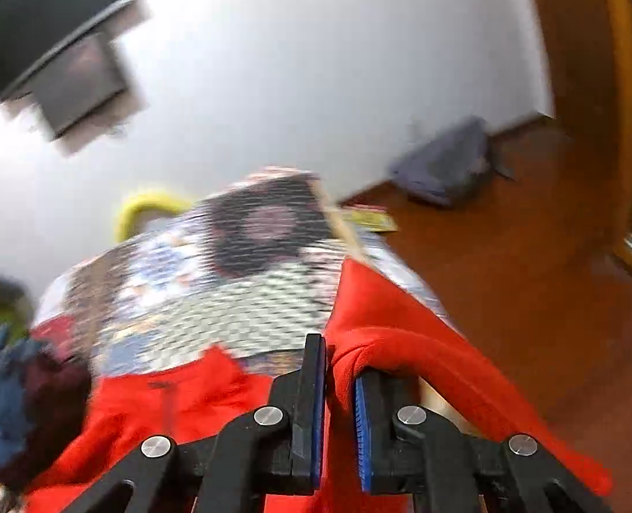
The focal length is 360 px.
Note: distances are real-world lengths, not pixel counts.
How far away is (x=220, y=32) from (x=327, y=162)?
0.744 meters

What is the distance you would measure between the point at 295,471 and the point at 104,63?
4.842ft

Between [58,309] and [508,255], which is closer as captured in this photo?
[58,309]

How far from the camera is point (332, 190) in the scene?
165.6cm

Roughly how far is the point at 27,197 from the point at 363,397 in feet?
5.878

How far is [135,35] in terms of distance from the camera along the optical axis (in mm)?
1073

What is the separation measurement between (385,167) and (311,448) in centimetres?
169.0

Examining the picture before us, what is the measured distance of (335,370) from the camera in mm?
102

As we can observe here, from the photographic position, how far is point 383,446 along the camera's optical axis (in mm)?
74

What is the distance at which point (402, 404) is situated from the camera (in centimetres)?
8.7

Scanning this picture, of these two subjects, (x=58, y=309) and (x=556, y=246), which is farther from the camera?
(x=556, y=246)

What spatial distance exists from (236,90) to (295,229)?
0.898 m

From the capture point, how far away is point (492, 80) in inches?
60.23

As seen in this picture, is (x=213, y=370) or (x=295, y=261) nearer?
(x=213, y=370)

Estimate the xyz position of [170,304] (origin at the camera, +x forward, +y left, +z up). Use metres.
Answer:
(0.648, 0.282, -0.092)

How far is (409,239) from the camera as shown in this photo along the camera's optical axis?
1.390 m

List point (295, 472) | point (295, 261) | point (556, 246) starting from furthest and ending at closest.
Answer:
point (556, 246) > point (295, 261) > point (295, 472)

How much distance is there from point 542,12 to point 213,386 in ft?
6.558

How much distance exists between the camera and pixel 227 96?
4.306 feet

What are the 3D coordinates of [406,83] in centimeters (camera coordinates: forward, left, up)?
(145.8, -40.4, 78.5)

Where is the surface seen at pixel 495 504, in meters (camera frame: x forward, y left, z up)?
(0.059, -0.039, -0.056)

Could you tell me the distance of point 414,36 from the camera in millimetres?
1340

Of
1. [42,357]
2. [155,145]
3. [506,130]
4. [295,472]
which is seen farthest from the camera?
[506,130]
